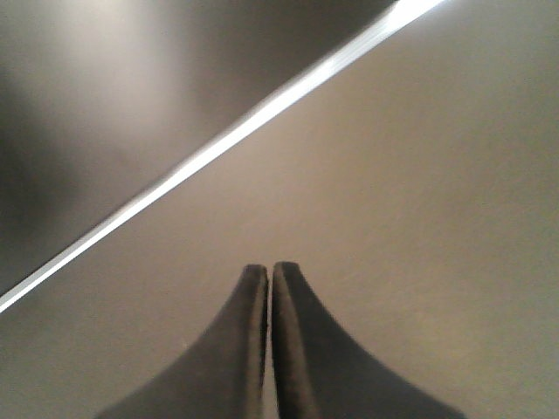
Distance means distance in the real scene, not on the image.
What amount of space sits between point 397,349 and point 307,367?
333mm

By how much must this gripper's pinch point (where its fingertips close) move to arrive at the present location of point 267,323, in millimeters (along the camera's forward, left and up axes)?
(-11, 1, -4)

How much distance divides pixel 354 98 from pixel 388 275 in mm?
174

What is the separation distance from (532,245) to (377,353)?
0.16 metres

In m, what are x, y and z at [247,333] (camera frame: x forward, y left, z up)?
(0.081, 0.004, -0.027)

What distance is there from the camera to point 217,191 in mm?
409

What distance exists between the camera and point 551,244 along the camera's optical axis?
1.152ft

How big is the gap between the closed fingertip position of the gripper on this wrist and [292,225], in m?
0.26

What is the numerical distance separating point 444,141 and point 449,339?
175mm

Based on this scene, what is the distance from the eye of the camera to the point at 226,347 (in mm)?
75

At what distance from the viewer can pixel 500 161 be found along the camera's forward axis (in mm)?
377

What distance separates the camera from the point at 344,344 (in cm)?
7.8

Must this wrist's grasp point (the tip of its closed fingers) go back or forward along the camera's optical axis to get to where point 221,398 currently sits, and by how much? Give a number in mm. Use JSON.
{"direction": "back", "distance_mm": 61}

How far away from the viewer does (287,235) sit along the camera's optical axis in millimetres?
375

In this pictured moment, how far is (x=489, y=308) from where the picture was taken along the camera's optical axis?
330 mm

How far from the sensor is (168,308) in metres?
0.38

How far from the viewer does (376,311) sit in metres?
0.38

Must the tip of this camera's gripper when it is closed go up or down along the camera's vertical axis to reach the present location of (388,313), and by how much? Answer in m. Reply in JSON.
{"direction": "down", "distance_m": 0.075}

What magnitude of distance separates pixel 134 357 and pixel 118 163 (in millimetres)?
192

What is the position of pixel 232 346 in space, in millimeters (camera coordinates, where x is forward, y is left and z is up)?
(76, 6, -27)

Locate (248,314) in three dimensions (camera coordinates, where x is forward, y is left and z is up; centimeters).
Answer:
(8.8, 0.4, -2.5)

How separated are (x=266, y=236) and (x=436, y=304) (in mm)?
147
